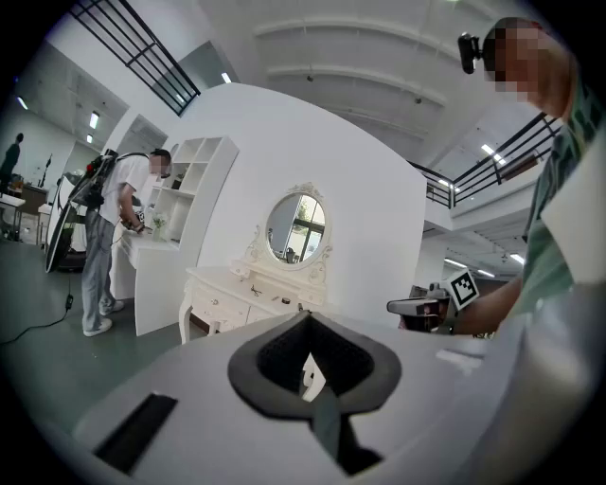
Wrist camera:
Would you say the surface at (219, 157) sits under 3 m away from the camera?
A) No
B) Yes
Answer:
B
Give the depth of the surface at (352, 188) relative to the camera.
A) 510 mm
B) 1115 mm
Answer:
B
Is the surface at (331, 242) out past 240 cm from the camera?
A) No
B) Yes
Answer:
A
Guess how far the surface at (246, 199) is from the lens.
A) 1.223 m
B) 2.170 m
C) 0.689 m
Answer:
A
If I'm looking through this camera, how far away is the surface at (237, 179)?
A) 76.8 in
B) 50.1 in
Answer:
B
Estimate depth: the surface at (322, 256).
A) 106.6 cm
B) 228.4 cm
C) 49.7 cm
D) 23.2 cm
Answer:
A
